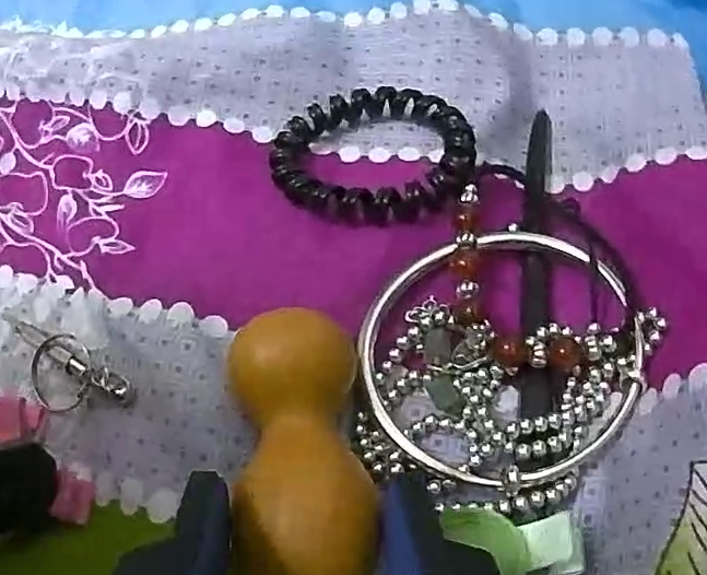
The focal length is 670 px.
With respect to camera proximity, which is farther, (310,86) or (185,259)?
(310,86)

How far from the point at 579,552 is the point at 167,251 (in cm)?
12.4

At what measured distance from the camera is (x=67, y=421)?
14.8 centimetres

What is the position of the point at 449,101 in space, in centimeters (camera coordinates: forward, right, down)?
(19.2, 2.9, -5.5)

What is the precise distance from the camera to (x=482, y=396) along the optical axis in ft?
0.483

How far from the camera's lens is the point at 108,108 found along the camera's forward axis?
0.196 metres

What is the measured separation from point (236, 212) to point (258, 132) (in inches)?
1.14

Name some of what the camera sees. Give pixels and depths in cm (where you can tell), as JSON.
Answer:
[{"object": "silver bangle", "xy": [507, 355]}, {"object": "black coil hair tie", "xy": [374, 153]}, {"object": "pale green ribbon", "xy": [543, 541], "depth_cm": 12.1}, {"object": "black stick", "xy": [534, 269], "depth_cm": 16.3}]

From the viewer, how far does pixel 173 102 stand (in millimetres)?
196

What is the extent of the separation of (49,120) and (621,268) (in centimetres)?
17.6

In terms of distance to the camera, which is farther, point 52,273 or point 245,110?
point 245,110

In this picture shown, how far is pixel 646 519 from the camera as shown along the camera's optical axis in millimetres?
114

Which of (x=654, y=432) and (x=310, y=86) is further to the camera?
(x=310, y=86)

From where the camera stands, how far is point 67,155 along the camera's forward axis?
7.51 inches

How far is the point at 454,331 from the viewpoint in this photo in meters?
0.155

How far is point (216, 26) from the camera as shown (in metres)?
0.213

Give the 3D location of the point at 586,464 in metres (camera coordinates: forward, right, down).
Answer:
(0.133, 0.050, 0.037)

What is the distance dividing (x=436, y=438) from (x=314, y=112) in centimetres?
10.1
